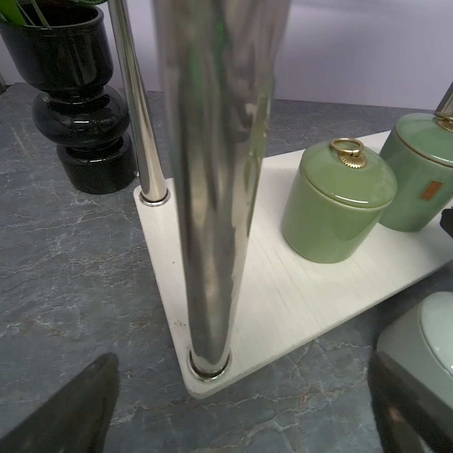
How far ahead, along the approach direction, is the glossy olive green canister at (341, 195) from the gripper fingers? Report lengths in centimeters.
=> About 10.5 cm.
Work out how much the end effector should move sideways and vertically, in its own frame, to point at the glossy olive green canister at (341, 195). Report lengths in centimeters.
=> Right by 7.3 cm / up by 2.4 cm.
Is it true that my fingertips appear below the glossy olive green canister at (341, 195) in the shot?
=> Yes.
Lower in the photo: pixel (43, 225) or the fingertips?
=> The fingertips.
